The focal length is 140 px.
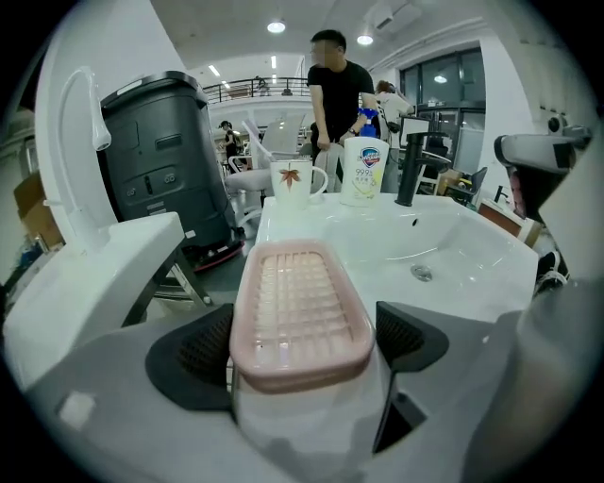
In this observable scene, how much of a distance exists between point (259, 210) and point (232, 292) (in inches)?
27.98

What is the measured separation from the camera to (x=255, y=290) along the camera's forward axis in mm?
106

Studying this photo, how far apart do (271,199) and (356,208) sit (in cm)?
18.8

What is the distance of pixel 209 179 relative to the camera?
0.616 meters

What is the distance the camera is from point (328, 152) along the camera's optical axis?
32.95 inches

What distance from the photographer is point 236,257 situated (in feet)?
2.651

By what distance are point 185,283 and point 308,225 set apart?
0.951ft

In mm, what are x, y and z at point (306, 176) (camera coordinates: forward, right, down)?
(233, 4, -107)

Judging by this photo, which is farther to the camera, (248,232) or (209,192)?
(248,232)

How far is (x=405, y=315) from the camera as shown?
2.82 inches

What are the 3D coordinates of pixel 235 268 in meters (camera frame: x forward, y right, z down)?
(0.731, -0.377, 0.163)

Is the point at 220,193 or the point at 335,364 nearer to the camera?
the point at 335,364

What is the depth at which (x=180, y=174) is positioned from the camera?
1.596 feet

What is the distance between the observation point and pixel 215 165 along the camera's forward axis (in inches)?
28.66

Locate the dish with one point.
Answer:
(300, 303)

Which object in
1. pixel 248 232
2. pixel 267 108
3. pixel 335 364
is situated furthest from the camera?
pixel 267 108

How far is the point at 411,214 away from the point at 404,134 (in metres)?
2.171

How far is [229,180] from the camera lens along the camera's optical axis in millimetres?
924
